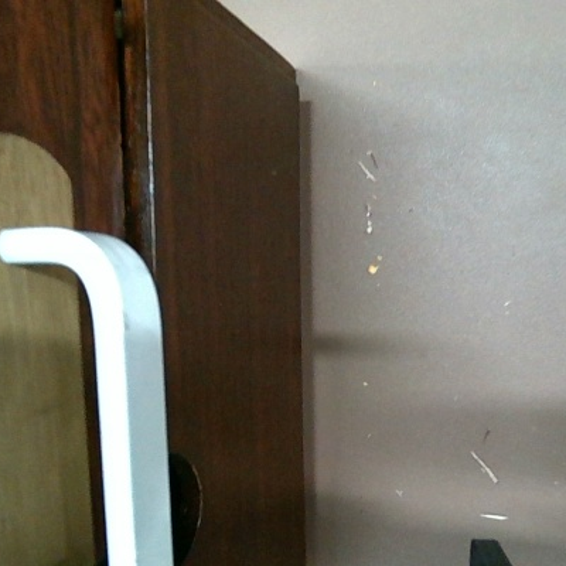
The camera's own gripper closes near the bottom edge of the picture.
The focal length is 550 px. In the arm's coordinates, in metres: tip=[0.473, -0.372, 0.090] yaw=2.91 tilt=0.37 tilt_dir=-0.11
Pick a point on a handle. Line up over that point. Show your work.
Handle: at (118, 282)
Where the gripper would land: (397, 451)
Gap right in the picture ≈ -0.015 m
Gap up in the picture ≈ 0.083 m
Picture right, in the arm's axes = (cos(yaw), sin(yaw)) = (cos(2.91), sin(2.91)) = (-0.973, 0.230)
Picture up, in the arm's axes = (-sin(yaw), cos(yaw)) = (-0.230, -0.973)
Move = gap right * picture right + gap up * picture up = -0.015 * (-0.973, 0.230) + 0.083 * (-0.230, -0.973) = (-0.004, -0.084) m
Target = tip + move = (0.473, -0.372) + (-0.004, -0.084) = (0.469, -0.456) m
Distance to move = sqrt((-0.004)^2 + (-0.084)^2) = 0.084 m
Lined up already (within 0.02 m)? 0.084 >= 0.02, so no
